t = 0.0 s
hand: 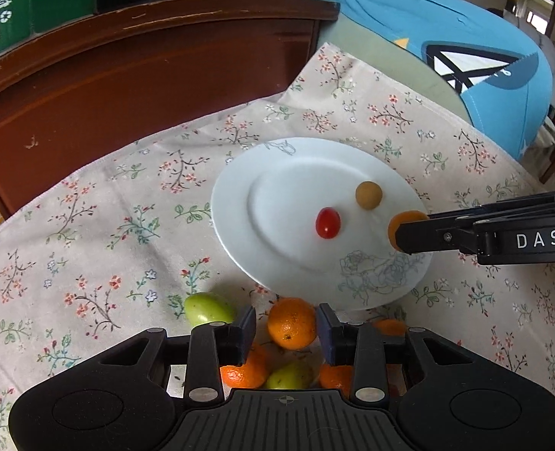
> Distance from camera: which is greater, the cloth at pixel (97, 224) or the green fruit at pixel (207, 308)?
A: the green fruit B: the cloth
B
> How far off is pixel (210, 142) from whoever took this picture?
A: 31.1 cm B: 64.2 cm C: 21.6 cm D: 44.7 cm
A
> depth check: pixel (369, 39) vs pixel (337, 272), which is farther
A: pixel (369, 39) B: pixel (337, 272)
A
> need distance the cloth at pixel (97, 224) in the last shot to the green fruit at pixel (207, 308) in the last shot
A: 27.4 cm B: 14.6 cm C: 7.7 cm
B
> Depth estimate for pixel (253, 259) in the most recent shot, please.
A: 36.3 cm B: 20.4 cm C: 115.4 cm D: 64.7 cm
B
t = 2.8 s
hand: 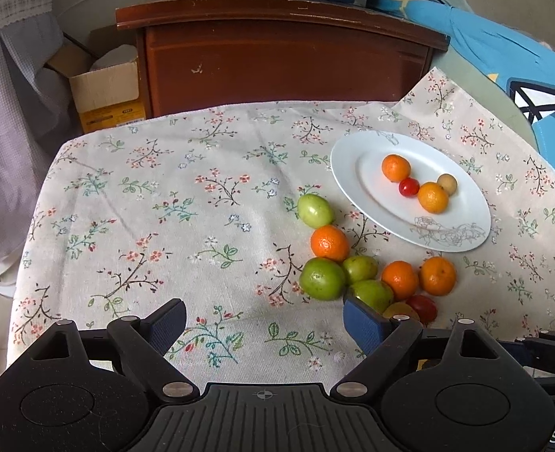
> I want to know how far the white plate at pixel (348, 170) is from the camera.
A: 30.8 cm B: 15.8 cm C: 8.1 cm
A
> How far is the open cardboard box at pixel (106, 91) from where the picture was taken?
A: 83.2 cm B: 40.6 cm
B
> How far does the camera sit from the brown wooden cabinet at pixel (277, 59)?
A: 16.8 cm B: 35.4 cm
B
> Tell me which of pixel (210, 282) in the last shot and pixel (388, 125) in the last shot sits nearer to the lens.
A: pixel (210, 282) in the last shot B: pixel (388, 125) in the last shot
A
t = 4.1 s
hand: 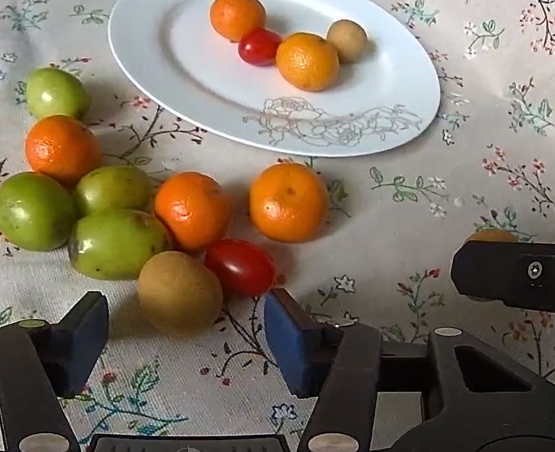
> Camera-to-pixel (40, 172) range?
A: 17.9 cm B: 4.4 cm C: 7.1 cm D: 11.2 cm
A
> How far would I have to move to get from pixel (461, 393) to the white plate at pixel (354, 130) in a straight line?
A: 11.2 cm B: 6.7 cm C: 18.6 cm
C
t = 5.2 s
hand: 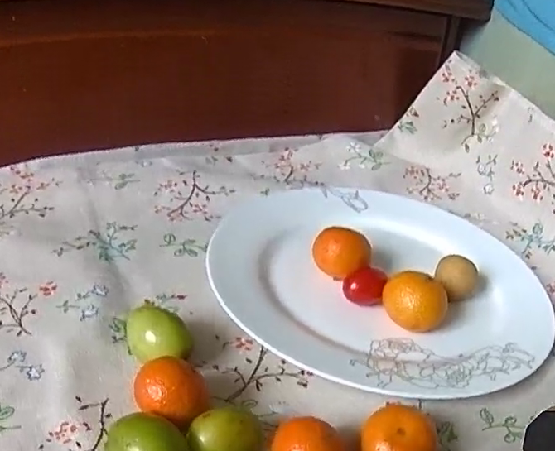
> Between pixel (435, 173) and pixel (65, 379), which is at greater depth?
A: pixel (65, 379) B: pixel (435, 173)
B
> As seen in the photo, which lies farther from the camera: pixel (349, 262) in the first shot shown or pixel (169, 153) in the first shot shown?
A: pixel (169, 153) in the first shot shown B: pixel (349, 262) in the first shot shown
A
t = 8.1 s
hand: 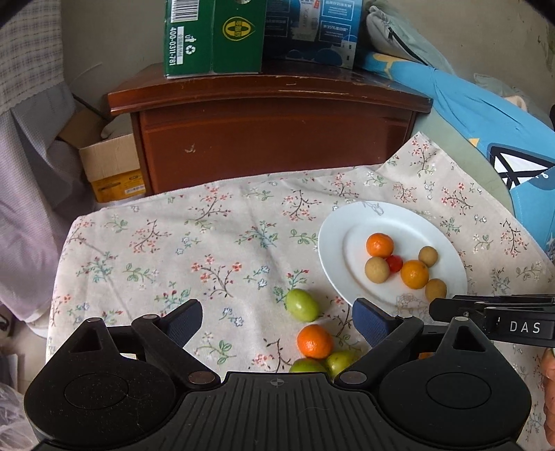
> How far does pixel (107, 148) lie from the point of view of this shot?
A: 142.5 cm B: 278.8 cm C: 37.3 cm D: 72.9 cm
C
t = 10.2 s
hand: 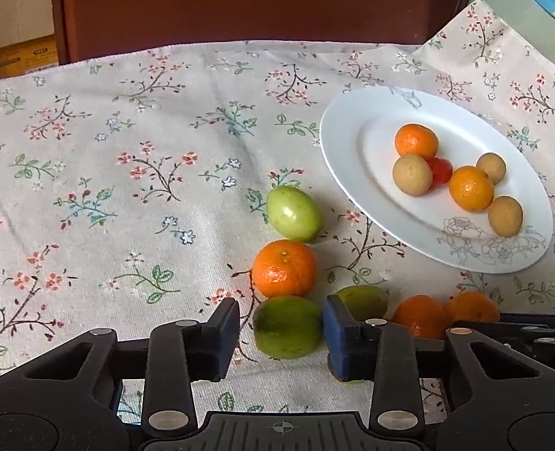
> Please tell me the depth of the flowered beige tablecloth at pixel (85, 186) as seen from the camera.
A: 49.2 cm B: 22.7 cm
B
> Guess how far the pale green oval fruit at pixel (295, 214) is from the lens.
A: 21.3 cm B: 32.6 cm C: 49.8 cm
A
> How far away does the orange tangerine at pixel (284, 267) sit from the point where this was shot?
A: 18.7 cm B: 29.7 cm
A
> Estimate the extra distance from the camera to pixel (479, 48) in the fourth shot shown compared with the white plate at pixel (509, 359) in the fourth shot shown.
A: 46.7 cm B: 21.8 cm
B
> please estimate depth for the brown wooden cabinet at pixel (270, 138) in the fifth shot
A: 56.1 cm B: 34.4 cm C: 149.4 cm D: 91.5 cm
B
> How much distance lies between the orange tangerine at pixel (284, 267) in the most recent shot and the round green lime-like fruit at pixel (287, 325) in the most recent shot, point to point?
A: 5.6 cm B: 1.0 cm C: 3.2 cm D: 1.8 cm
C
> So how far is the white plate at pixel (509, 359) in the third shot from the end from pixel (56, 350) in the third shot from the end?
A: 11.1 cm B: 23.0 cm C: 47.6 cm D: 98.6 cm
B
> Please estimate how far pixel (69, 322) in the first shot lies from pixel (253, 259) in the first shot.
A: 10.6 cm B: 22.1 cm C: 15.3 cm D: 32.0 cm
C
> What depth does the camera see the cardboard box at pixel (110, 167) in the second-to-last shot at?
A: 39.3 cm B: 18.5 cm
A
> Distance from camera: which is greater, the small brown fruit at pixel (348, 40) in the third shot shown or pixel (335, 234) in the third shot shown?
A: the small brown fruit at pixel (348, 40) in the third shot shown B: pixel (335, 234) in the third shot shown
A
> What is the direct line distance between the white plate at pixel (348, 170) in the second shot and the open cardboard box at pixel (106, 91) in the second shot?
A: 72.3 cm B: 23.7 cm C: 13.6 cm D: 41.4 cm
D
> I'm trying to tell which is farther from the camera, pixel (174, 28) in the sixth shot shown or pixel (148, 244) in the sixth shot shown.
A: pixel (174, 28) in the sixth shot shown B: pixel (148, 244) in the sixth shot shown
A
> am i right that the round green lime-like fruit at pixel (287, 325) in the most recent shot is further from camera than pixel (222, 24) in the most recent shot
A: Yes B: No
B
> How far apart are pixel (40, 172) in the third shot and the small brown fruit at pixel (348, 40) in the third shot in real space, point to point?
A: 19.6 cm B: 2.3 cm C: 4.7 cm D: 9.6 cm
A
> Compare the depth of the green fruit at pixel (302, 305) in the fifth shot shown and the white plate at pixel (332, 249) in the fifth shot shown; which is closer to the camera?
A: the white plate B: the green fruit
B
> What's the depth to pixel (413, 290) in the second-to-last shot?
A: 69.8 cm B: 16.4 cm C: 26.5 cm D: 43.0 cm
C
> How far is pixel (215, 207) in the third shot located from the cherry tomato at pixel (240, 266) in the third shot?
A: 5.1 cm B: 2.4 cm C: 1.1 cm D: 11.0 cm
B
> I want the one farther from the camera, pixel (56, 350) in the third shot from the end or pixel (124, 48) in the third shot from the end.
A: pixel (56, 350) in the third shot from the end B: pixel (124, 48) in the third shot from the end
B
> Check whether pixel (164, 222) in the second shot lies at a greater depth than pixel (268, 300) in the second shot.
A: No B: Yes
B
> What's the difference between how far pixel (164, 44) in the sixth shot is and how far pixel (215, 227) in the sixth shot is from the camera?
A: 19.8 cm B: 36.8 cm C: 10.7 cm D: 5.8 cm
C
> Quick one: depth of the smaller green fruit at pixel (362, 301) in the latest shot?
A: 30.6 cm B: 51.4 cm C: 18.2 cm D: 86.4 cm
C
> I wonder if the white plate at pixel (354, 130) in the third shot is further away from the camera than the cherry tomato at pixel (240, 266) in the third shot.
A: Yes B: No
A
